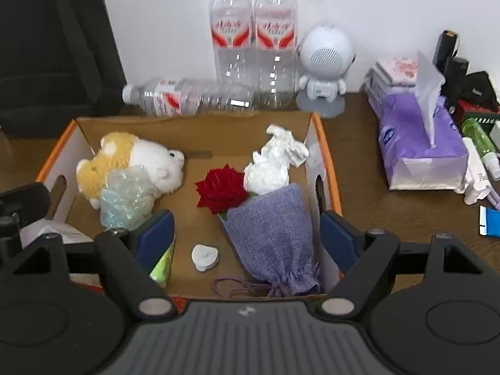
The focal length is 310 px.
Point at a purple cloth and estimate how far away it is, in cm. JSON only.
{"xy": [269, 230], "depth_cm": 28.6}
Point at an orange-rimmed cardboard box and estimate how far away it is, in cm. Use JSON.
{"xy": [211, 141], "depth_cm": 41.1}
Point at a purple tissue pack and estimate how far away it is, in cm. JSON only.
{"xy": [413, 165], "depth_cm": 32.7}
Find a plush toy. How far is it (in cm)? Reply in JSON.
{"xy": [122, 150], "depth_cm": 36.4}
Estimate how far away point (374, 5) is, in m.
0.430
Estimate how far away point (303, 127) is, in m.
0.394
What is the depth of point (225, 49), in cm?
44.1
